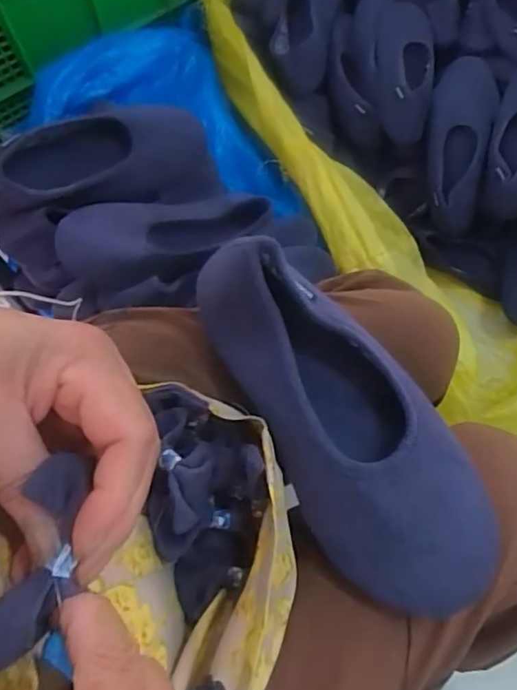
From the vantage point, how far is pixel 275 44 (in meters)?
0.90

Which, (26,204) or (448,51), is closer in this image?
(26,204)

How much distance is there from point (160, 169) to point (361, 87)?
1.389 ft

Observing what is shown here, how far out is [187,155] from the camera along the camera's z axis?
2.133ft

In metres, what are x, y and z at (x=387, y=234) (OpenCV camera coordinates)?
(0.213, -0.183, 0.866)

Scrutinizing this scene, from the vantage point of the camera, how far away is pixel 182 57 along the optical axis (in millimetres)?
852

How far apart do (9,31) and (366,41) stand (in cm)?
56.8

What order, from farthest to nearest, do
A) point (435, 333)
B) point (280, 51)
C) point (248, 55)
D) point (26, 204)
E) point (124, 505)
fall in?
point (280, 51)
point (248, 55)
point (26, 204)
point (435, 333)
point (124, 505)

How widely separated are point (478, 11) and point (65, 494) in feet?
3.43

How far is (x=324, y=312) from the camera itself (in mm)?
348

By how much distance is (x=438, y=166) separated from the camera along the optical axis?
0.88m

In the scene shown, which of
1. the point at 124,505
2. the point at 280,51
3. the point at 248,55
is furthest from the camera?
the point at 280,51

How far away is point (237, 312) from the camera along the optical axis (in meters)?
0.35

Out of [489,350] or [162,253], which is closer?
[162,253]

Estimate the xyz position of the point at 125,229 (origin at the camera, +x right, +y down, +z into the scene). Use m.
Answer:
(-0.143, -0.130, 0.617)

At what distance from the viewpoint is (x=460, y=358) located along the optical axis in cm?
71.2

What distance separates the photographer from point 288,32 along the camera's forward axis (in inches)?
35.77

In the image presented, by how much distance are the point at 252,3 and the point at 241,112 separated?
332 mm

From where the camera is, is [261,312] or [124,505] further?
[261,312]

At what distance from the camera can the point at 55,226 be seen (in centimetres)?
59.4

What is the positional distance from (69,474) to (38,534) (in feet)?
0.07

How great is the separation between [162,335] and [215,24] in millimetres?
690

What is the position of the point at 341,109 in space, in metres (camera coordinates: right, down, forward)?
(0.136, -0.386, 0.852)
